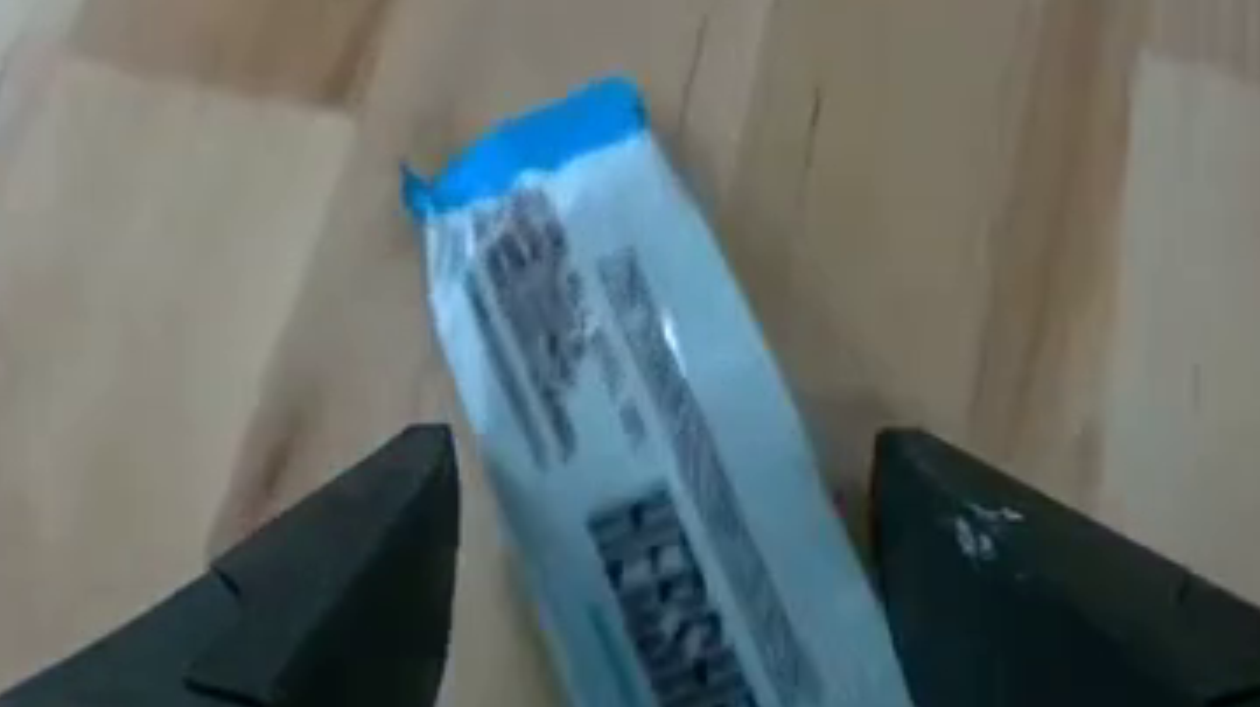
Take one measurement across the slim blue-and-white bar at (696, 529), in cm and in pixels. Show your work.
Physical span ≈ 3.0 cm
Edges: (528, 594), (825, 480)
Span in pixels = √((825 - 528)² + (594 - 480)²) = 318 px
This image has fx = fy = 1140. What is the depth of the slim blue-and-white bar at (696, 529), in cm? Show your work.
Distance = focal length × physical span / span in pixels = 1140 × 3.0 / 318 = 10.8 cm
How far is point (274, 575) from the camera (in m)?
0.073
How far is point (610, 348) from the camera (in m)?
0.109
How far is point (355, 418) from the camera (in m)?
0.121
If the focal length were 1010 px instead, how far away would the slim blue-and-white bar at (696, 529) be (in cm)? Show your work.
Distance = focal length × physical span / span in pixels = 1010 × 3.0 / 318 = 9.5 cm
